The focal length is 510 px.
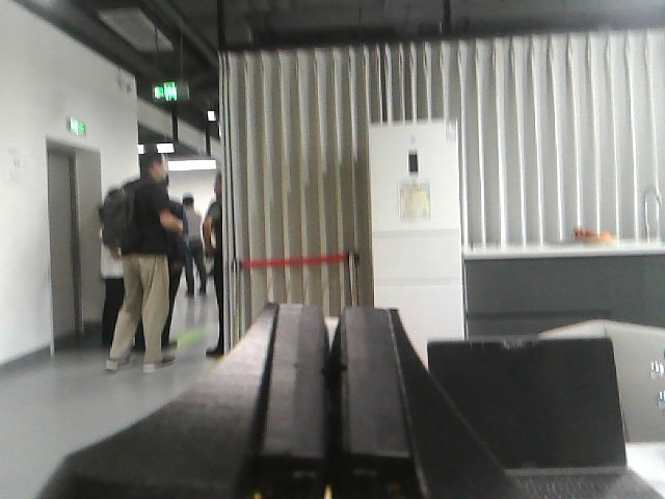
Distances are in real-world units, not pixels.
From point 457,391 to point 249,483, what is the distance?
32.60 inches

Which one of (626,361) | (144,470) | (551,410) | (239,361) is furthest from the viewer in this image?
(626,361)

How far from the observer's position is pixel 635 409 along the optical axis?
107.5 centimetres

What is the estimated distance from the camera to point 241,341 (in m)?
0.10

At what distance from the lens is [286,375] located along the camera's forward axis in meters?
0.09

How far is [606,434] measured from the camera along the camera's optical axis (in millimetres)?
817

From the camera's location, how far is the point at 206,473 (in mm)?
67

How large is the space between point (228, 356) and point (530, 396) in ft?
2.78

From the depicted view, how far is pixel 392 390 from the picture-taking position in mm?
85

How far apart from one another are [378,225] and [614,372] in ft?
8.51

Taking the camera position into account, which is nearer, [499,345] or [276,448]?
[276,448]

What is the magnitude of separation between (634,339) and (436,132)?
2390 millimetres

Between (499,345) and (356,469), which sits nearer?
(356,469)

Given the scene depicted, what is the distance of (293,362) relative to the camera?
0.09 metres

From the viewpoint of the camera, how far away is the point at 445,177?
3351mm

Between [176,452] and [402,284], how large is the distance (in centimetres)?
339.1

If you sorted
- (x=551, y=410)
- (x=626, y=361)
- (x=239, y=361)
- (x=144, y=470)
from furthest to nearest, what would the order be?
(x=626, y=361), (x=551, y=410), (x=239, y=361), (x=144, y=470)

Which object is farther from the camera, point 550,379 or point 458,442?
point 550,379

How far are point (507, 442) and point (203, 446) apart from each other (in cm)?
86.5

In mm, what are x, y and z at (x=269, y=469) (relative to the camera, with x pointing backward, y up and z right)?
(-73, -34, -9)

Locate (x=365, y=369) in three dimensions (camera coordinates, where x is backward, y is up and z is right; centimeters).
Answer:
(-9.0, -2.5, 0.6)

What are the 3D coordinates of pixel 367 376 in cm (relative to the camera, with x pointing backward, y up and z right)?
(-8.8, -2.6, 0.6)

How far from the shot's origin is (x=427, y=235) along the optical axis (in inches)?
132.74
